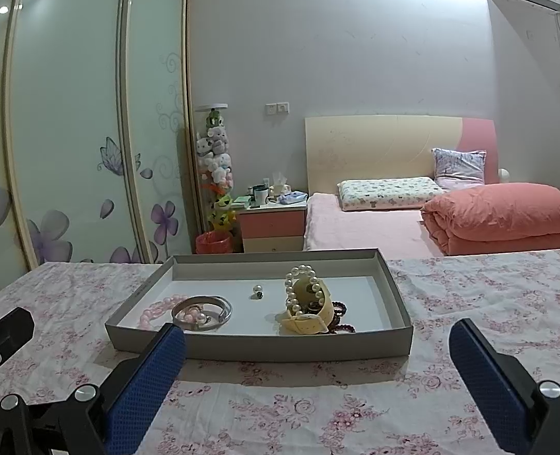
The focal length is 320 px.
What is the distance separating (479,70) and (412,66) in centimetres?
56.9

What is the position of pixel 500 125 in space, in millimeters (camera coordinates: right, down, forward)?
(1715, -827, 1977)

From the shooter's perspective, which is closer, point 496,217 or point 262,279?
point 262,279

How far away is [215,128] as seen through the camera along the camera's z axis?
2.107m

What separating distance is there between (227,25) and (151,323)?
238.1 centimetres

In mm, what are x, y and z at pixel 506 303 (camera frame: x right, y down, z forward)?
(279, 95, 315)

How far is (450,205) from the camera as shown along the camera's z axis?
3.795 ft

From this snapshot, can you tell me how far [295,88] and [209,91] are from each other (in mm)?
651

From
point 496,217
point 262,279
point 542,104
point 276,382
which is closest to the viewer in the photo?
point 276,382

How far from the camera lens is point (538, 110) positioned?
1.875m

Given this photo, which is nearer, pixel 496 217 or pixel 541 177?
pixel 496 217

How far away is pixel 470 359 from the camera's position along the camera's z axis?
0.264ft

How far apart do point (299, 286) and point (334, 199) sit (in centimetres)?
177.2

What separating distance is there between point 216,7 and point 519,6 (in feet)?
8.338

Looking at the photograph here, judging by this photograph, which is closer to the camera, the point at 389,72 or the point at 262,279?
the point at 262,279

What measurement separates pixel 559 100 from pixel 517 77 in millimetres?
526

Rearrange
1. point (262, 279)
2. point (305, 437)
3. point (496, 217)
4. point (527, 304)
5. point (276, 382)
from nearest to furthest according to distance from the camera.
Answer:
point (305, 437) < point (276, 382) < point (527, 304) < point (262, 279) < point (496, 217)

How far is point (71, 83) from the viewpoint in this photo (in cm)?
106.2

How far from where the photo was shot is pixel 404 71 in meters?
1.993

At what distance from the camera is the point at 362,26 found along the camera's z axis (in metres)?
1.936

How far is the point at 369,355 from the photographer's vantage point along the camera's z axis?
0.885ft

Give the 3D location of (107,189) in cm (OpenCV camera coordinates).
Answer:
(-85.4, -18.8, 139.7)

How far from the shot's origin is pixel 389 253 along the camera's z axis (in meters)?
1.246
